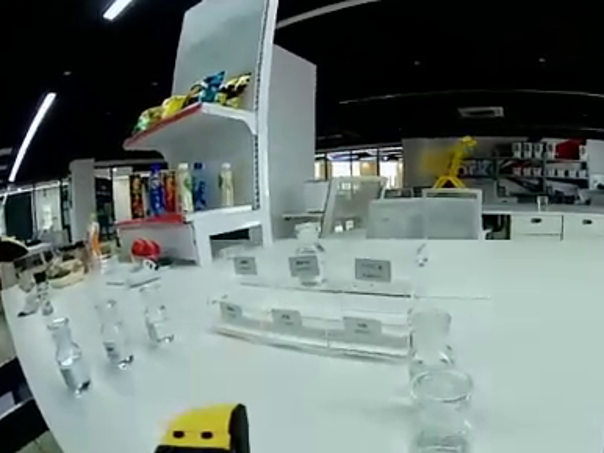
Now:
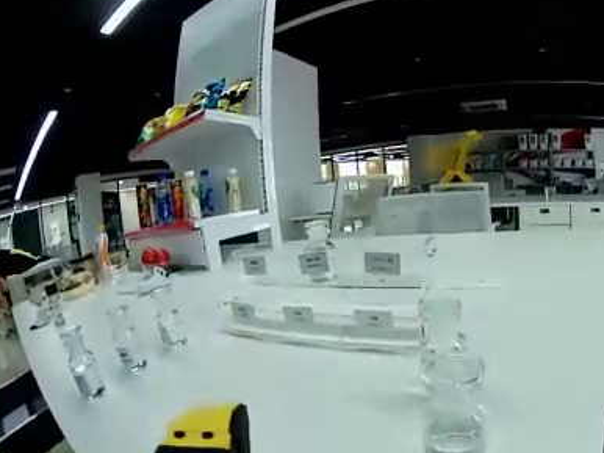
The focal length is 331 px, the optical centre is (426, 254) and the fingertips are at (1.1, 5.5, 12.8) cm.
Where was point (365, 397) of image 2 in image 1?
[352, 404]
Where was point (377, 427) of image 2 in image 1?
[364, 435]
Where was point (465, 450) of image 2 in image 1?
out of view
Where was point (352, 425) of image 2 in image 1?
[339, 433]
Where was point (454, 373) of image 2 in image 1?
[442, 390]
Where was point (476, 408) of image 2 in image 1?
[463, 424]
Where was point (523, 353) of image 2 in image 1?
[511, 366]
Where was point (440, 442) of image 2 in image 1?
out of view
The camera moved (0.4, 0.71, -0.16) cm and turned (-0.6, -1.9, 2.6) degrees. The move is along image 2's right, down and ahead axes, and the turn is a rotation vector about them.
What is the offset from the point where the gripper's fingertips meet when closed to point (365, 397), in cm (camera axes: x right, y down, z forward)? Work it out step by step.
Same point in image 1: (352, 404)
Lens distortion: too large to triangulate
Estimated depth ≈ 30.2 cm
Right of the camera ≈ -6.1 cm
Down from the camera ≈ 14.1 cm
Offset = (right, down, depth) - fingertips = (-6.1, 14.1, 30.2) - (1.1, 5.5, 12.8) = (-7.2, 8.6, 17.4) cm
Would the fingertips close on that exact spot? no
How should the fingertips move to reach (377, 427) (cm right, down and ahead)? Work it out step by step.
Same point in image 1: (364, 435)
Lens distortion: too large to triangulate
Estimated depth ≈ 25.9 cm
Right of the camera ≈ -4.3 cm
Down from the camera ≈ 15.1 cm
Offset = (right, down, depth) - fingertips = (-4.3, 15.1, 25.9) - (1.1, 5.5, 12.8) = (-5.4, 9.6, 13.1) cm
Would the fingertips close on that exact spot? no
